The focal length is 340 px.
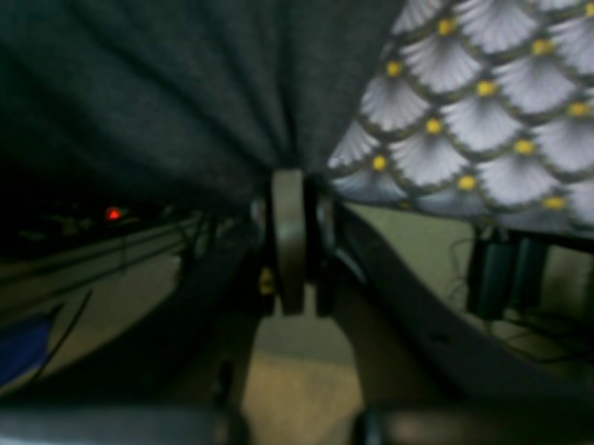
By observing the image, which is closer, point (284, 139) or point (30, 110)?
point (284, 139)

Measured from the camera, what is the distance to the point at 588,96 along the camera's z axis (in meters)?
0.138

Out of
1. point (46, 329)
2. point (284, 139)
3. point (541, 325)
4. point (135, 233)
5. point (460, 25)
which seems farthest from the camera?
point (541, 325)

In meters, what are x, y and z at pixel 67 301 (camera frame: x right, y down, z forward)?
(-0.257, 0.089, 0.386)

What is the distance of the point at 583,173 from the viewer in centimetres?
14.3

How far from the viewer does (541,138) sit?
142 mm

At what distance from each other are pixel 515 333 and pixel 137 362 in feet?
3.363

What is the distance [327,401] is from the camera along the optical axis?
94.7 cm

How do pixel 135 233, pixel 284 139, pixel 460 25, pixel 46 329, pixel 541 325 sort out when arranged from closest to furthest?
pixel 284 139, pixel 460 25, pixel 46 329, pixel 135 233, pixel 541 325

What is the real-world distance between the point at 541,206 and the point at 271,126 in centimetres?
12.4

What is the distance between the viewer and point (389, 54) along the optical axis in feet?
0.471

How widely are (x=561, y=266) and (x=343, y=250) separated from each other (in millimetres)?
981

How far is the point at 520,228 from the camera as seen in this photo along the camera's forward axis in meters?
0.161

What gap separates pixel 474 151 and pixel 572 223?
0.056m

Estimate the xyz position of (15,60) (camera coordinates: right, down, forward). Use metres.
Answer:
(-0.112, -0.064, 0.135)

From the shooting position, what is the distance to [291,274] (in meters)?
0.097

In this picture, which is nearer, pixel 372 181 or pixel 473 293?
pixel 372 181

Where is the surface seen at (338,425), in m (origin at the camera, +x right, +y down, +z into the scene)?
(0.116, 0.571, 0.947)

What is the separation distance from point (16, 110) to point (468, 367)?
0.190 m

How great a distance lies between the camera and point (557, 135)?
142 millimetres

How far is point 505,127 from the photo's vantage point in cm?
14.3

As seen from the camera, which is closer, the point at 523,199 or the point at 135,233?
the point at 523,199

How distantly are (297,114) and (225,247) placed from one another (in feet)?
0.169
